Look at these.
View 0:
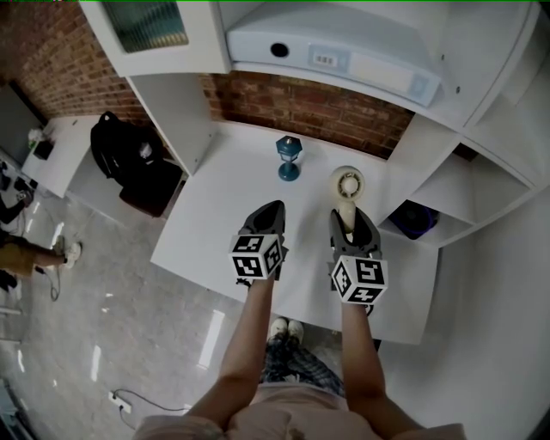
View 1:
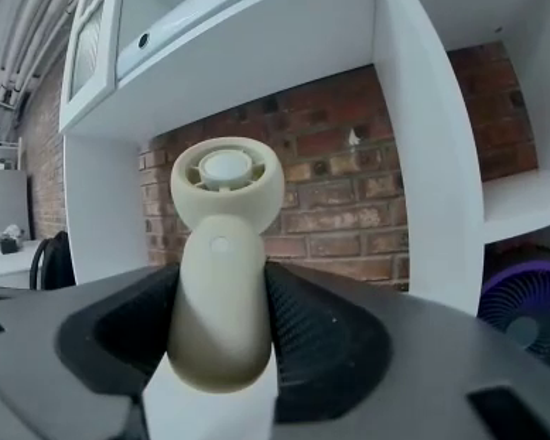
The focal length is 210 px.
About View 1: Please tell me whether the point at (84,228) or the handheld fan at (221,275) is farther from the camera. point at (84,228)
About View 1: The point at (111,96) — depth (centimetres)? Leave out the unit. 26.6
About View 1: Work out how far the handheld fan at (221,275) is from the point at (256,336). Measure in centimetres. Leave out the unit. 3.1
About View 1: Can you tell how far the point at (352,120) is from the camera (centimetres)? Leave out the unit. 44.1
